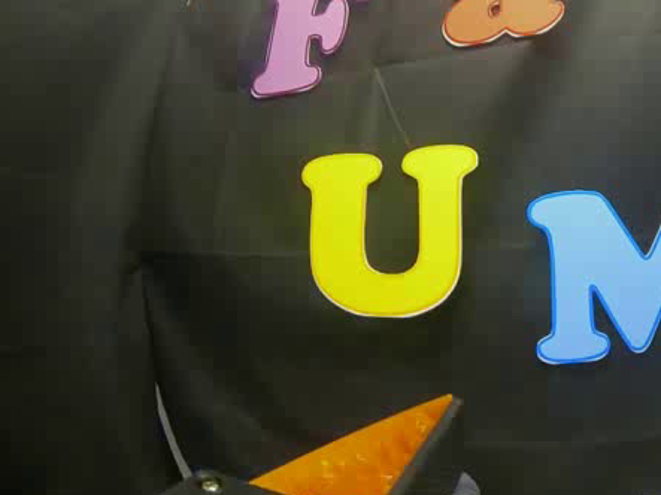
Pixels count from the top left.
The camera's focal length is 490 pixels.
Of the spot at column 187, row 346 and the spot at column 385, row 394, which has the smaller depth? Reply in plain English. The nearer to the camera, of the spot at column 187, row 346 and the spot at column 385, row 394, is the spot at column 385, row 394.
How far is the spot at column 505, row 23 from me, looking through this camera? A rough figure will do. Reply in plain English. The range from the camera to the spot at column 505, row 23 is 817 mm.
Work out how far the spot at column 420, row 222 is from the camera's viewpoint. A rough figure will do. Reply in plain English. The picture puts the spot at column 420, row 222 at a depth of 830 mm.
